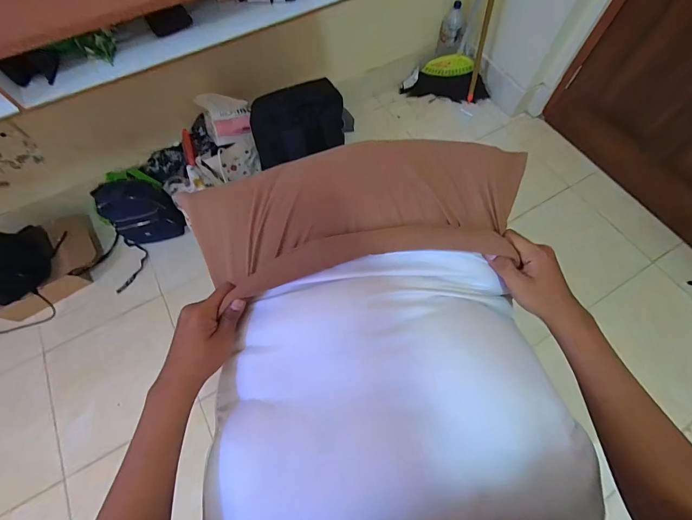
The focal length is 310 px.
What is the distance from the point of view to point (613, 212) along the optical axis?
1183 millimetres

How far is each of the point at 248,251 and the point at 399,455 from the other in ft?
0.919

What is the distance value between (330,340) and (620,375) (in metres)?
0.314

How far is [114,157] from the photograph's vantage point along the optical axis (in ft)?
4.207

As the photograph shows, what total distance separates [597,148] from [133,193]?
1.732m

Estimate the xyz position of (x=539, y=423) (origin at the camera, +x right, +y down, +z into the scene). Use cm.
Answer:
(19.2, 16.2, 31.0)

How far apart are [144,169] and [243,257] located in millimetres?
1023

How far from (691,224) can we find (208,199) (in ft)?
5.087

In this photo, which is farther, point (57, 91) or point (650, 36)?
point (650, 36)

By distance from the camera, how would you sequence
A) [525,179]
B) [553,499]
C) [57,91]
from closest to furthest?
[553,499] < [57,91] < [525,179]

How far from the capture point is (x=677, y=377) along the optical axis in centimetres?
94.8

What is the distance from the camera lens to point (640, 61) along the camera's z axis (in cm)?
104.3

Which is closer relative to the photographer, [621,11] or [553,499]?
[553,499]

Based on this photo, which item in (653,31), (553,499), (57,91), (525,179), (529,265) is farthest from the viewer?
(525,179)

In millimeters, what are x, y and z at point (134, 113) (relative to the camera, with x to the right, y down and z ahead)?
(-871, -602, 1295)

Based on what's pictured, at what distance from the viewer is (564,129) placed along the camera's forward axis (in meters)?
1.340

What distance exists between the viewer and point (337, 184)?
1.310 ft

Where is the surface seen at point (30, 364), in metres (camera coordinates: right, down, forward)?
(-0.994, 0.330, 0.997)

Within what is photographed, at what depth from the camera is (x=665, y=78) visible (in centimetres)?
101.6

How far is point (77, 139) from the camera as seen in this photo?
3.795 ft

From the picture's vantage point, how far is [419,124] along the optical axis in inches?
53.74

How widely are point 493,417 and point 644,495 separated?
16.8 centimetres
